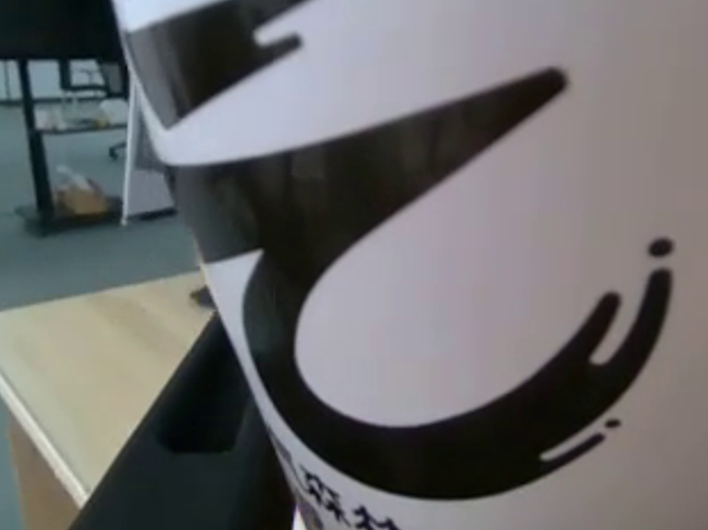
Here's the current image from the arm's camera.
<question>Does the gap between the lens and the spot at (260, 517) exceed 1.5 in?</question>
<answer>yes</answer>
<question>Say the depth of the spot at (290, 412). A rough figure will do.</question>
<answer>3 in</answer>
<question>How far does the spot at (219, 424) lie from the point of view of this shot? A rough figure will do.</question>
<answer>4 in</answer>
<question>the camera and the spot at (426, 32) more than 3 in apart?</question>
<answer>no</answer>
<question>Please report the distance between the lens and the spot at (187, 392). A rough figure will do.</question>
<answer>4 in</answer>
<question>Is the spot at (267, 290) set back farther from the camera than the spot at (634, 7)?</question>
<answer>yes</answer>
